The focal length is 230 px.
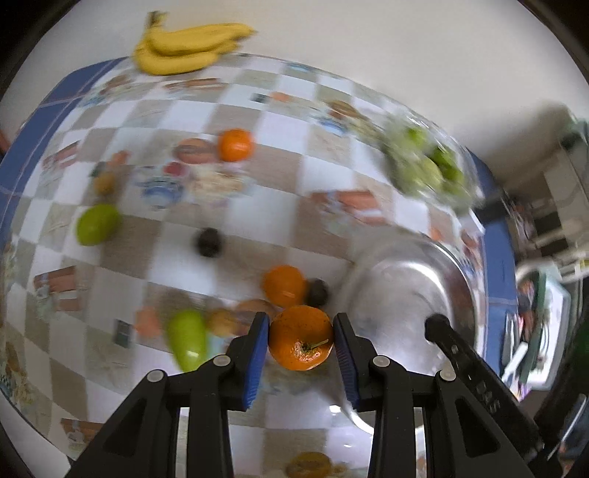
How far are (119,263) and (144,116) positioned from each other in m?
0.210

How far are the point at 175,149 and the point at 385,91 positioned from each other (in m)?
0.421

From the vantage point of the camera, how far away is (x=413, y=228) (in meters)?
0.282

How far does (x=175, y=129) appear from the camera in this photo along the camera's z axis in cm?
22.2

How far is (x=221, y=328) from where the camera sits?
6.82 inches

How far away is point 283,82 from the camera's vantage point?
11.41 inches

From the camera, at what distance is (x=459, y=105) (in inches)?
12.62

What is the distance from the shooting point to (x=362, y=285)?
0.758 feet

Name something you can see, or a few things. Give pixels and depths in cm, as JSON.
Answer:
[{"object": "steel bowl", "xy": [401, 279], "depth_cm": 25.2}, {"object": "orange mandarin", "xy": [301, 338], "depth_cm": 11.0}]

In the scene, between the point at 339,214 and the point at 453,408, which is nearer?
the point at 453,408

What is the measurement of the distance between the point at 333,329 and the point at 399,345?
0.542 feet

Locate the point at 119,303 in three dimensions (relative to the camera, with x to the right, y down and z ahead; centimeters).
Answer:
(-17.4, 4.4, 16.6)

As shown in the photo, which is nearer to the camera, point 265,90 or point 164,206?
point 164,206

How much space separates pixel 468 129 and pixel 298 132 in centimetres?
45.7

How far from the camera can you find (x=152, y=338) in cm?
16.9

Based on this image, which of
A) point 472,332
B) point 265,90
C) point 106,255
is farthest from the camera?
point 265,90

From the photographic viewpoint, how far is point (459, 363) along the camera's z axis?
117mm

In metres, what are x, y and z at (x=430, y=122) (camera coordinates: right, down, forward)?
(0.307, -0.319, 0.391)
